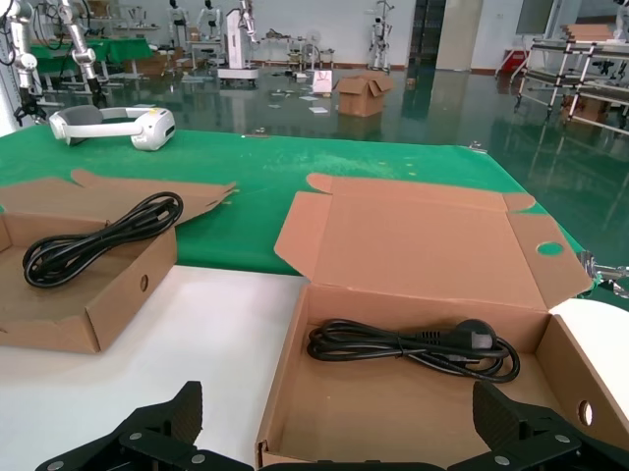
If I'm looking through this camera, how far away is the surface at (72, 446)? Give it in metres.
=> 0.3 meters.
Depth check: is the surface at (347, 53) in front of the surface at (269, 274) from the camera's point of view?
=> No.
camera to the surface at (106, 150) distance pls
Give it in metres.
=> 0.8 meters.
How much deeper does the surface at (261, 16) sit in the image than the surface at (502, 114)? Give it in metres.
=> 1.9 meters.
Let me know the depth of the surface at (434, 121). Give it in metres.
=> 4.1 meters.
